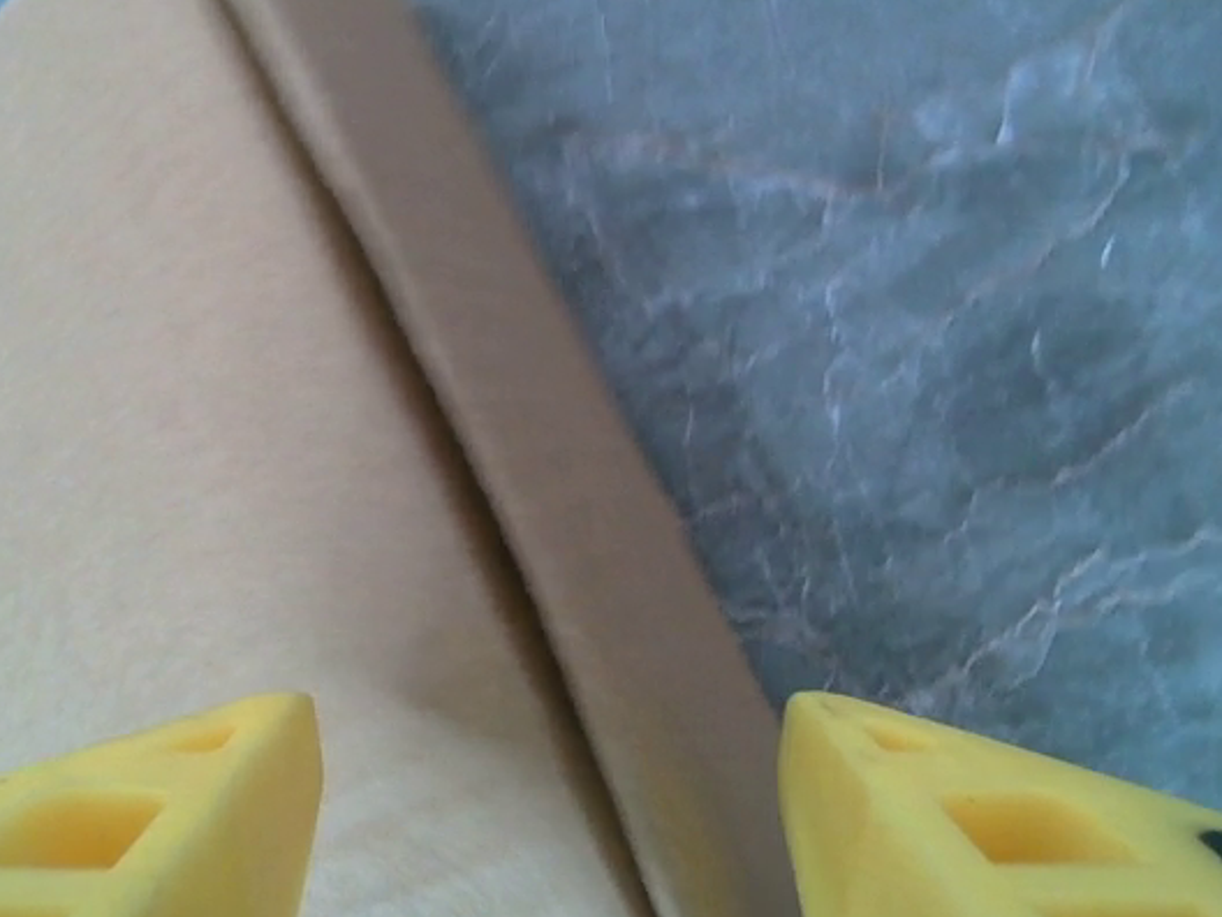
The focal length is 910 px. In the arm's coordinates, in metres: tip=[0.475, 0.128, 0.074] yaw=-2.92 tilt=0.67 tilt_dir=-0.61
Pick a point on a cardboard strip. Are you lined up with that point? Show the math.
Cardboard strip: pixel (679, 723)
Spot straight below the gripper: (584, 710)
Offset right in the picture ≈ 0.006 m
Offset up in the picture ≈ -0.003 m
Picture right, in the arm's axes = (cos(yaw), sin(yaw)) = (cos(-2.92), sin(-2.92)) = (-0.976, -0.220)
Picture up, in the arm's axes = (-sin(yaw), cos(yaw)) = (0.220, -0.976)
Move = offset right × picture right + offset up × picture up = 0.006 × (-0.976, -0.220) + (-0.003) × (0.220, -0.976) = (-0.007, 0.002) m
New position = tip + move = (0.475, 0.128) + (-0.007, 0.002) = (0.468, 0.130) m
Length of the move = √((-0.007)² + 0.002²) = 0.007 m
Lined up (within 0.02 m)? 0.007 < 0.02, so yes
